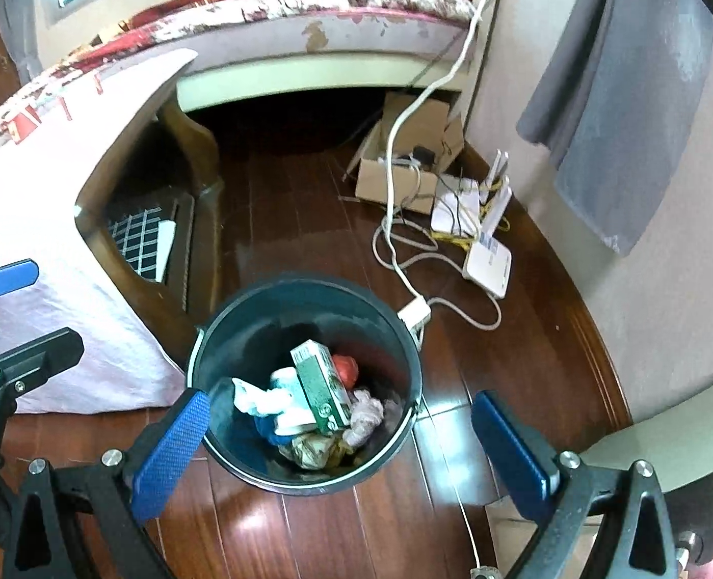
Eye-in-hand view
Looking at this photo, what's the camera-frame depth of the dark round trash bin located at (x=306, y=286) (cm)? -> 36.3
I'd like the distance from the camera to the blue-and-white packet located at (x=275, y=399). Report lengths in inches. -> 15.2
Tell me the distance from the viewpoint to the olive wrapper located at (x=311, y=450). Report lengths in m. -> 0.401
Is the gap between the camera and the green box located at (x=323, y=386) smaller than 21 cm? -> No
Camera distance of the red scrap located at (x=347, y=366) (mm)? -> 458
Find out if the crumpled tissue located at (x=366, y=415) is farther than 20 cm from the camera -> Yes
